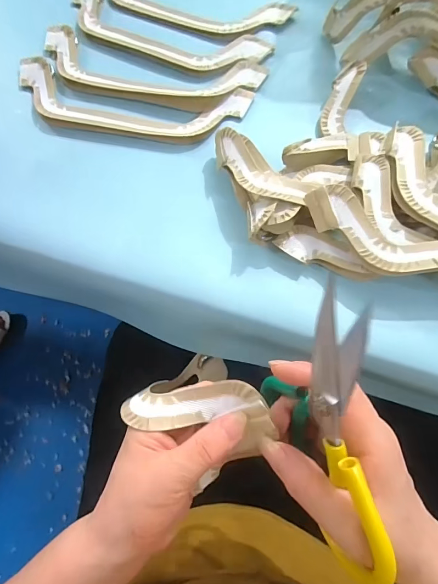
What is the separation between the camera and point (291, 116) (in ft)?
1.298

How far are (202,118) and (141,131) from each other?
0.222ft

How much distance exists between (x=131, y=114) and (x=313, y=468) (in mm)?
386

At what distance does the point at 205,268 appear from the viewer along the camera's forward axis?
33.8cm

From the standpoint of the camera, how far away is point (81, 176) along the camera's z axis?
38.4 cm

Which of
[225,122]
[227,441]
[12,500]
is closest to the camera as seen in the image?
[227,441]

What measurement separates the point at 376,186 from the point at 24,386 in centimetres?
103.2

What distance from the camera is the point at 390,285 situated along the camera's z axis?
31.6cm

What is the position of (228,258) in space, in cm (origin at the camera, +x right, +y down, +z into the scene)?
(0.9, -3.2, 33.6)

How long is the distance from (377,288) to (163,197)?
8.99 inches

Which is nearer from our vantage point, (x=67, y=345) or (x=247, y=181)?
(x=247, y=181)

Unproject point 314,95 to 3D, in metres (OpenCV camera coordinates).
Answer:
(0.108, -0.223, 0.403)

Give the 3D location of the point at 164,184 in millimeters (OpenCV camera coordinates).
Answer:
(-57, -113, 373)

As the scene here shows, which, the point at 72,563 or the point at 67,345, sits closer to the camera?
the point at 72,563

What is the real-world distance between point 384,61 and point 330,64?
64 millimetres

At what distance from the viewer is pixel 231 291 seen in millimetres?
324

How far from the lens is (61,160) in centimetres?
38.7

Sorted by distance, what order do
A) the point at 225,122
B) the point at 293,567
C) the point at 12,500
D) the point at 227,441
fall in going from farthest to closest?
the point at 12,500
the point at 225,122
the point at 293,567
the point at 227,441

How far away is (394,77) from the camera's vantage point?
408 mm

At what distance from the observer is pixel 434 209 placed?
0.302m

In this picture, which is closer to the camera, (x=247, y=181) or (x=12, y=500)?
(x=247, y=181)

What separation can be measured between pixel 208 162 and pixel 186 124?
5.2cm

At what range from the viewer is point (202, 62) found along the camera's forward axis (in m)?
0.412
